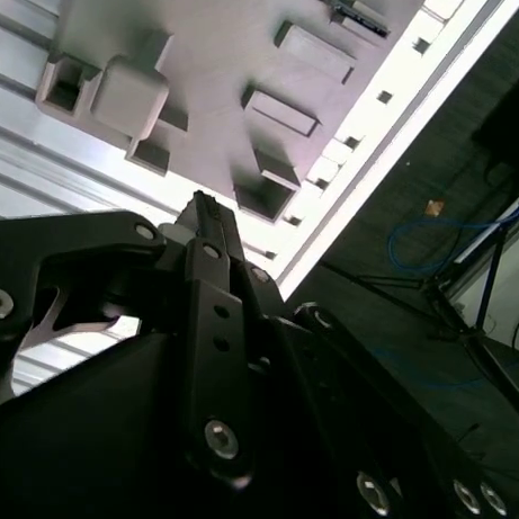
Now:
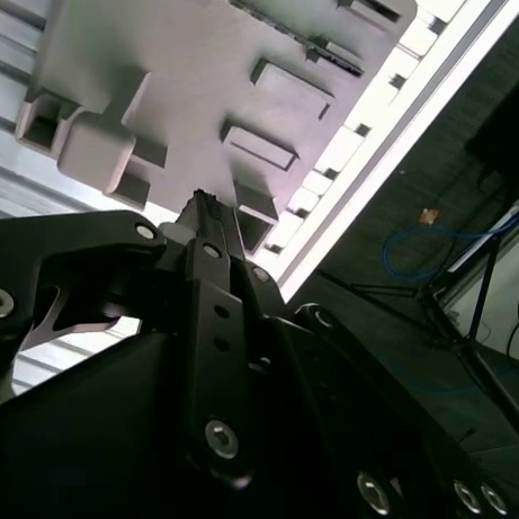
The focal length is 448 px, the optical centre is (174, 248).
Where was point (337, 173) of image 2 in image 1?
[357, 142]
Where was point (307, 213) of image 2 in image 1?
[327, 184]
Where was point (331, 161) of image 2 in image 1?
[352, 130]
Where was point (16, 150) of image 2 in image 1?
[35, 118]
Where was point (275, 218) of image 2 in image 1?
[297, 185]
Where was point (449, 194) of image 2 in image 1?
[455, 185]
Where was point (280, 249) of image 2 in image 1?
[299, 221]
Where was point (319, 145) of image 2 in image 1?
[340, 112]
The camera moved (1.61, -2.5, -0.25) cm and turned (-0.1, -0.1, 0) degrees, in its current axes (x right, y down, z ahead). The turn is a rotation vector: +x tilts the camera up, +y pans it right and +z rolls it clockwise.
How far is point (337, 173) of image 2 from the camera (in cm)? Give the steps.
In image 1: (357, 142)
Lens distortion: small
Corrected for the turn = (357, 142) rotated by (0.1, 0.1, 0) degrees = (358, 141)
Disparity in y = 141 - 173 = -32 px
Pixels from centre = 141 - 248 = -107 px
Depth = (focal length * move down - pixels from centre * move ahead) / disparity = (448 * (-2.5) - (-107) * (-0.25)) / (-32) = (-1120 - 26.75) / (-32) = -1146.75 / (-32) = 35.8 cm
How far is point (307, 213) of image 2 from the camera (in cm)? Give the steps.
In image 1: (327, 184)
Lens distortion: small
Corrected for the turn = (327, 184) rotated by (0.1, 0.1, 0) degrees = (328, 183)
Disparity in y = 183 - 213 = -30 px
Pixels from centre = 183 - 248 = -65 px
Depth = (focal length * move down - pixels from centre * move ahead) / disparity = (448 * (-2.5) - (-65) * (-0.25)) / (-30) = (-1120 - 16.25) / (-30) = -1136.25 / (-30) = 37.9 cm
